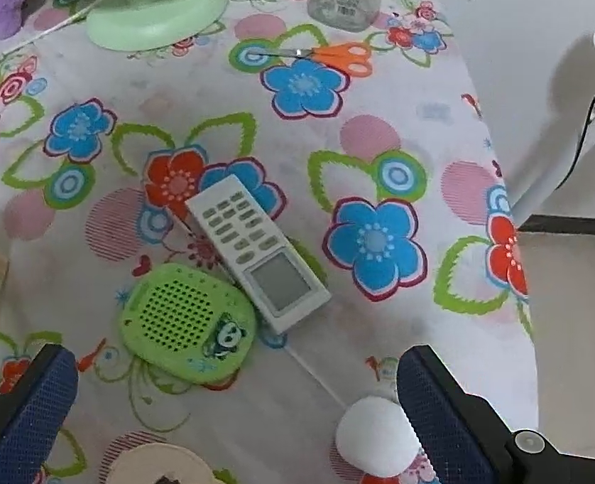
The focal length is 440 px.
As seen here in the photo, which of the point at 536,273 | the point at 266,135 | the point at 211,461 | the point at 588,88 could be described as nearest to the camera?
the point at 211,461

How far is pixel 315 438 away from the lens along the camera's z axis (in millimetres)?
262

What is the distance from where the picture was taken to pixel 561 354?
1.036 m

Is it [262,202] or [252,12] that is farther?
[252,12]

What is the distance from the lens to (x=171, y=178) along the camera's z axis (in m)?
0.346

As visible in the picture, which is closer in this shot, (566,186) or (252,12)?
(252,12)

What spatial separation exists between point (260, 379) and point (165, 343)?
6.8 centimetres

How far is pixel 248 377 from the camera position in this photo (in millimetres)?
277

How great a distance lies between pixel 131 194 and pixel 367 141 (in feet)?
0.673

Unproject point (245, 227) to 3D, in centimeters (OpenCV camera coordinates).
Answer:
(-3.7, -1.0, 30.6)

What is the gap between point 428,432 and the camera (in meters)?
0.098

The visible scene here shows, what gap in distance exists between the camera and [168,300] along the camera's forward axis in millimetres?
291

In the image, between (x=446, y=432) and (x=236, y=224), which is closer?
(x=446, y=432)

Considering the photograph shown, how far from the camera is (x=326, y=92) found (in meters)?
0.396

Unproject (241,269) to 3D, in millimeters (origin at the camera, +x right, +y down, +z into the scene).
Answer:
(-37, 18, 292)

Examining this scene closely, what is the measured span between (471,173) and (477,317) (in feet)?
0.428

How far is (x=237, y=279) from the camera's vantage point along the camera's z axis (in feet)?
0.971

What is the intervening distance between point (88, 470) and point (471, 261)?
0.315 metres

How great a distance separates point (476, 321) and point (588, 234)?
121.6 cm

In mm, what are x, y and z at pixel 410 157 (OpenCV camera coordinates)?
(98, -72, 365)

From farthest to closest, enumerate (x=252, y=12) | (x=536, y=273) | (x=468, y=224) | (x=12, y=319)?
(x=536, y=273), (x=252, y=12), (x=468, y=224), (x=12, y=319)

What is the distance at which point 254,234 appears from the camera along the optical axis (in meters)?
0.304

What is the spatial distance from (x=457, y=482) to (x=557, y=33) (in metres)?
0.743
